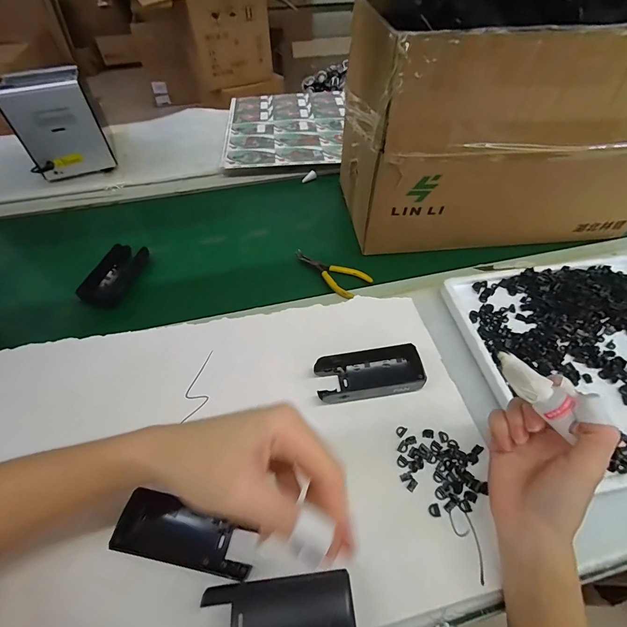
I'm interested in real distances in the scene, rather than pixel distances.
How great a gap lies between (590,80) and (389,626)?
1.689 ft

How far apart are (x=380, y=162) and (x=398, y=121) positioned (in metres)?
0.048

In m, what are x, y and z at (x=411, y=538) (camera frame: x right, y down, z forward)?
(0.082, 0.186, 0.278)

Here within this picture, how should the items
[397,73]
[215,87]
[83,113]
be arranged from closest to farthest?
[397,73]
[83,113]
[215,87]

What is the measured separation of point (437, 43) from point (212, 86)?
6.363 ft

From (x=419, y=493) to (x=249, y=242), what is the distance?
40.6 cm

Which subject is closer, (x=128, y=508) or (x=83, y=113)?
(x=128, y=508)

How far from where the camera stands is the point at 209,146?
0.686m

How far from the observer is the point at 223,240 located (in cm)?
52.0

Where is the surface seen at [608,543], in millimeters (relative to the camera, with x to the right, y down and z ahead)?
(243, 190, 277)

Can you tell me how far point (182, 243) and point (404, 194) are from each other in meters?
0.323

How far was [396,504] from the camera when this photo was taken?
0.293 meters

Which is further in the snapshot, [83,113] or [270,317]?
[83,113]

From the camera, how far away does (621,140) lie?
1.262 ft

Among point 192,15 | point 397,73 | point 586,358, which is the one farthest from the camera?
point 192,15

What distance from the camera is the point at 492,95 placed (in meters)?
0.337

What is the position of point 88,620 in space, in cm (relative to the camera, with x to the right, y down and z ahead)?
(-17.1, 23.4, 25.6)

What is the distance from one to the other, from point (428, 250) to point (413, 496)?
343mm

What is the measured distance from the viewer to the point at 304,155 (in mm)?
650

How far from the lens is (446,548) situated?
274 millimetres

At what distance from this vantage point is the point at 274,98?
0.849 metres

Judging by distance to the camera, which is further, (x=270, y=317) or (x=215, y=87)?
(x=215, y=87)

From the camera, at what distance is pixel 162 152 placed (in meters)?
0.670
